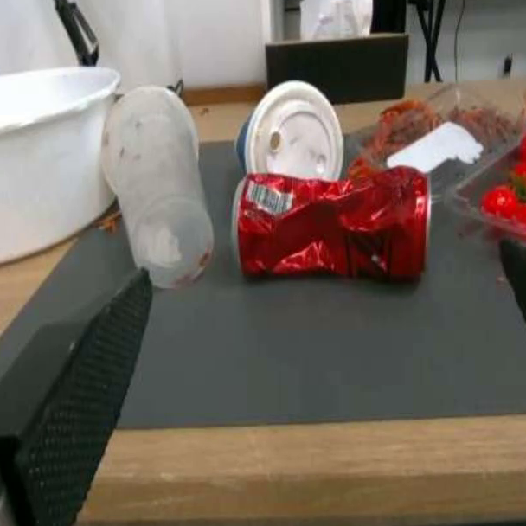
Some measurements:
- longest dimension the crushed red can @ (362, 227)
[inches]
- 5.1 in
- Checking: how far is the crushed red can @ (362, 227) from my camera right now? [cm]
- 28.6 cm
